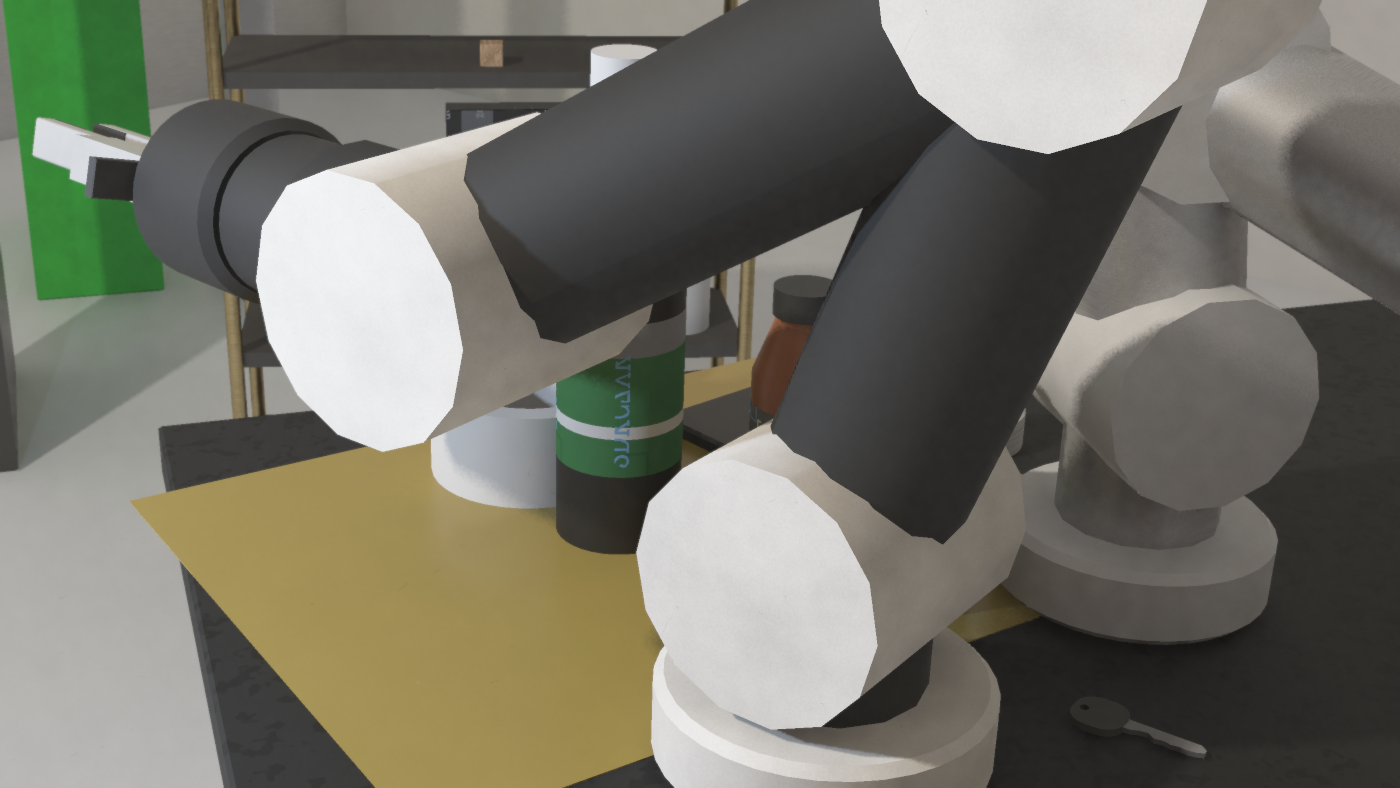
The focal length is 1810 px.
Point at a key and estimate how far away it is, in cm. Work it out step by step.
Location: (1118, 721)
Opposite edges: (1071, 706), (1206, 752)
Apparent size = √((1206 − 1071)² + (752 − 706)²) = 143 px
True size ≈ 5.6 cm
Depth = focal length × true size / apparent size = 1810 × 5.6 / 143 = 70.9 cm
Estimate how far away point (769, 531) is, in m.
0.617
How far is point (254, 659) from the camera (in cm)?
75.6
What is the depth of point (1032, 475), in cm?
86.4
